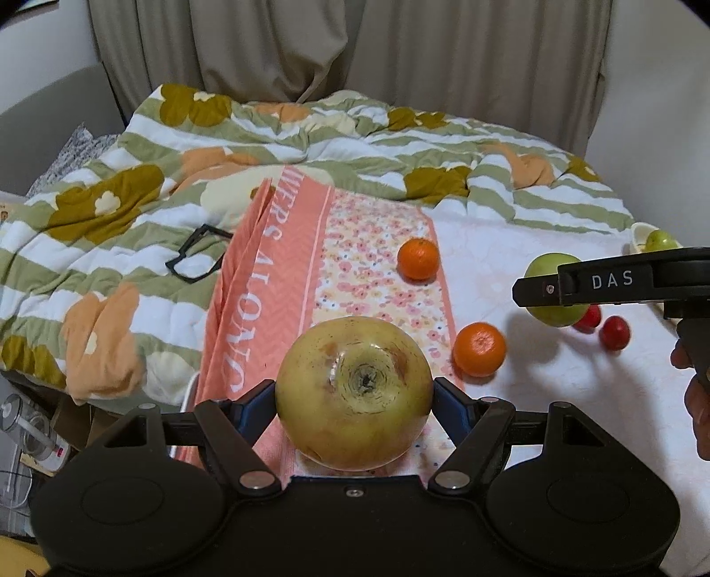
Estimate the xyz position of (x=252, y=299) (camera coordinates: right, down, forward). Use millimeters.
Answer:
(-80, -8, 250)

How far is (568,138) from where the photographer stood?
3.749ft

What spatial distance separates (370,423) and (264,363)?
12.6 cm

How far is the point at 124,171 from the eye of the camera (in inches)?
25.05

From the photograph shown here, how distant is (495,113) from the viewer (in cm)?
117.8

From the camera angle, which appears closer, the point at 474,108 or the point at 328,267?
the point at 328,267

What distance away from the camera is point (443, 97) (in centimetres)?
115.3

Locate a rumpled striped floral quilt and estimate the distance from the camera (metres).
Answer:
[310, 142], 0.800 metres

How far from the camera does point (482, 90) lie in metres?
1.095

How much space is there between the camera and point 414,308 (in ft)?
0.843

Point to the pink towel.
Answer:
[266, 289]

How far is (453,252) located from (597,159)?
1.322 m

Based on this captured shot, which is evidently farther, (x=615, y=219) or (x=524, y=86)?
(x=524, y=86)

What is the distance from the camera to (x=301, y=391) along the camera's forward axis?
0.394 ft

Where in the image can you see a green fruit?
[661,241]

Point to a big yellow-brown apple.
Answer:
(355, 377)

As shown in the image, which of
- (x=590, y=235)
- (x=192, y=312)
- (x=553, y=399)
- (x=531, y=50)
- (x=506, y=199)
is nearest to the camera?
(x=553, y=399)

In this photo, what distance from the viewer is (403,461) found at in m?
0.182

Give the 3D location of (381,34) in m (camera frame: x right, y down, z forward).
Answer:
(0.100, -1.042, 0.933)

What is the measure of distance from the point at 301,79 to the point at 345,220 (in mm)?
1095

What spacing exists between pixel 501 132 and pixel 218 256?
1.093 meters
